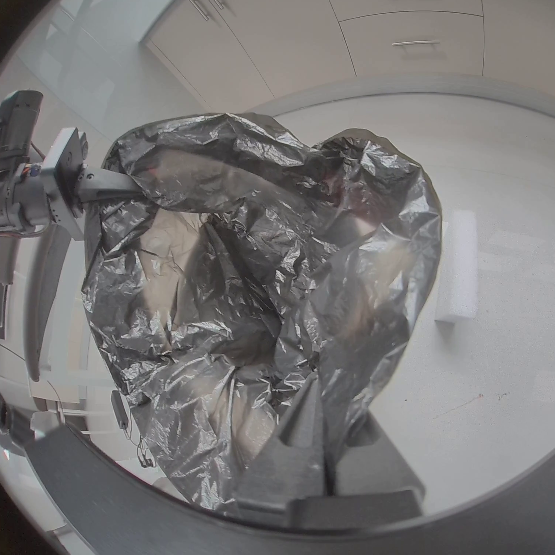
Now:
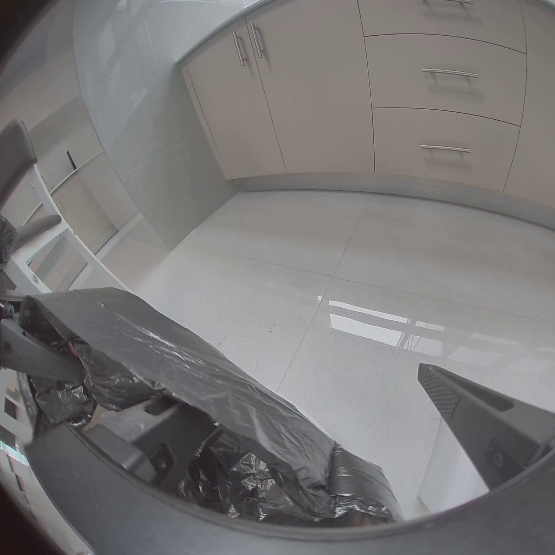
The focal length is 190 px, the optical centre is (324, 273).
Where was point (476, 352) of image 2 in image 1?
[466, 201]
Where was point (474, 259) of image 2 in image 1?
[460, 133]
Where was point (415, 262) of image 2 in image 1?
[405, 142]
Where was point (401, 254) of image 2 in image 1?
[392, 138]
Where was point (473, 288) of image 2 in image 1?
[460, 155]
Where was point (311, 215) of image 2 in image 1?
[306, 127]
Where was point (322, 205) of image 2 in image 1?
[315, 117]
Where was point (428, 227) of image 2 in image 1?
[415, 114]
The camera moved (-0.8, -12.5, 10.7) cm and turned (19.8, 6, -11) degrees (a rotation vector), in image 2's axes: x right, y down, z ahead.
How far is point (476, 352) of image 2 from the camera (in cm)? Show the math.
Same point in image 1: (466, 201)
Lens distortion: too large to triangulate
Depth by eye: about 29.4 cm
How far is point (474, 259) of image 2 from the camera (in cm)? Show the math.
Same point in image 1: (460, 133)
Lens distortion: too large to triangulate
Depth by eye: about 43.9 cm
